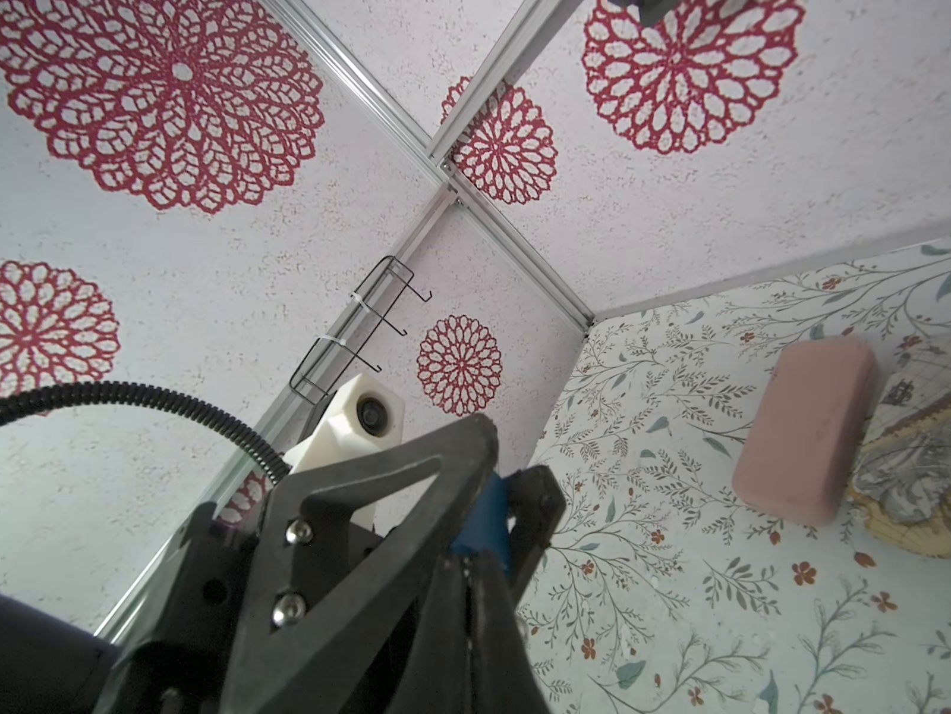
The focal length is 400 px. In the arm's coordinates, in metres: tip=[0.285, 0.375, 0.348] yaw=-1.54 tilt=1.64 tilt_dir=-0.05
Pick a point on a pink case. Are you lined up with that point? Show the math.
Pink case: at (804, 426)
Where the gripper would land if lowered straight down: (465, 575)
Gap right in the image ≈ 0.118 m
Gap up in the image ≈ 0.224 m
Image right, in the arm's axes = (cos(yaw), sin(yaw)) = (cos(-1.54), sin(-1.54)) = (0.031, -1.000)
Image up, in the arm's axes = (-sin(yaw), cos(yaw)) = (1.000, 0.031)
Move = gap right * image right + gap up * image up = 0.118 * (0.031, -1.000) + 0.224 * (1.000, 0.031) = (0.228, -0.111) m
New position = tip + move = (0.285, 0.375) + (0.228, -0.111) = (0.513, 0.264) m
Distance to move = sqrt(0.228^2 + (-0.111)^2) = 0.254 m
Lined up (within 0.02 m)? 0.254 >= 0.02, so no
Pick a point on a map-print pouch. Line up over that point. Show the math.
Map-print pouch: at (941, 457)
Where the gripper would land if lowered straight down: (465, 575)
Gap right in the image ≈ 0.152 m
Gap up in the image ≈ 0.149 m
Image right, in the arm's axes = (cos(yaw), sin(yaw)) = (cos(-1.54), sin(-1.54)) = (0.031, -1.000)
Image up, in the arm's axes = (-sin(yaw), cos(yaw)) = (1.000, 0.031)
Move = gap right * image right + gap up * image up = 0.152 * (0.031, -1.000) + 0.149 * (1.000, 0.031) = (0.154, -0.147) m
New position = tip + move = (0.285, 0.375) + (0.154, -0.147) = (0.439, 0.228) m
Distance to move = sqrt(0.154^2 + (-0.147)^2) = 0.213 m
Lined up before moving (within 0.02 m)? 0.213 >= 0.02, so no
